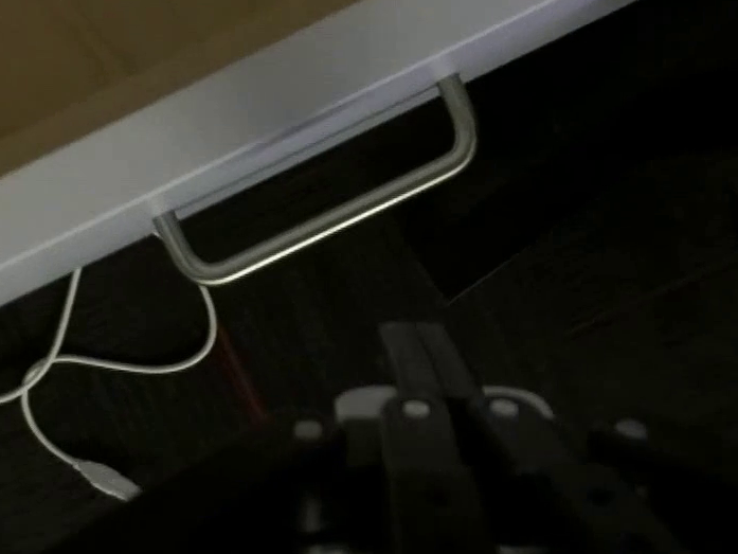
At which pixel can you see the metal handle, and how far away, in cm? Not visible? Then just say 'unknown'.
(330, 224), 25.6 centimeters
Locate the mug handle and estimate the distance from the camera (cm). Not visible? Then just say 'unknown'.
unknown
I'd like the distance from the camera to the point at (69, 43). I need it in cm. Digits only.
26.9
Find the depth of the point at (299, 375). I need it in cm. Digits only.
99.7
